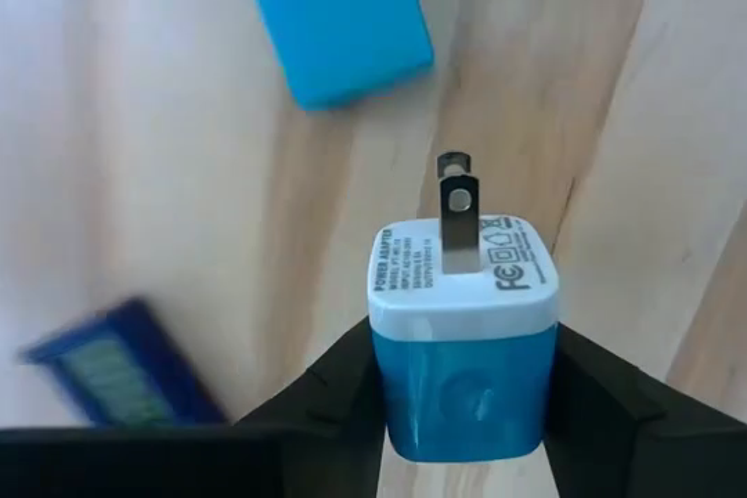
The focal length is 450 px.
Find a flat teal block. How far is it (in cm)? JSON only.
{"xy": [343, 50], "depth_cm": 10.1}
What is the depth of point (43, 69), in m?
0.123
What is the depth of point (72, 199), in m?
0.135
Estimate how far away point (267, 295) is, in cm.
14.2
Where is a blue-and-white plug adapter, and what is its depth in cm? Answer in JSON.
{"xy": [461, 345], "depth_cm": 7.0}
